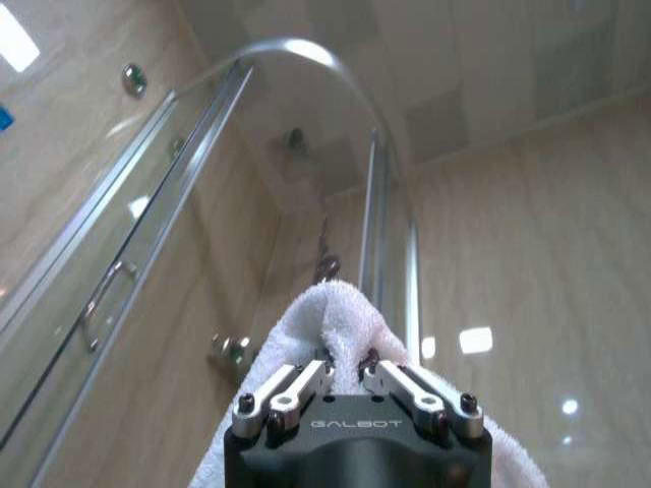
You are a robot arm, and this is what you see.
Prompt: For this image, determine the depth of the spot at 521,406. Measure in cm. Answer in a sentence.
Response: In camera coordinates, the spot at 521,406 has a depth of 82.7 centimeters.

Prompt: How much more distant from the viewpoint is the spot at 624,70 than the spot at 591,296, in cm? Answer in a sentence.
Response: The spot at 624,70 is farther from the camera than the spot at 591,296 by 25.6 centimeters.

Prompt: If I'm looking through this camera, how far away is the spot at 484,75, in cm? Answer in a sentence.
Response: From the viewpoint of this photo, the spot at 484,75 is 122.1 centimeters away.

Prompt: Depth estimate for the spot at 580,262, please. Measure in cm. Answer in a sentence.
Response: The camera depth at the spot at 580,262 is 95.0 centimeters.

Prompt: Estimate depth: the spot at 542,22. Measure in cm. Answer in a sentence.
Response: From the look of it, the spot at 542,22 is 111.1 centimeters from the camera.

Prompt: Is the spot at 600,412 more than 50 centimeters from where the picture was taken? Reply YES or NO.
Response: YES

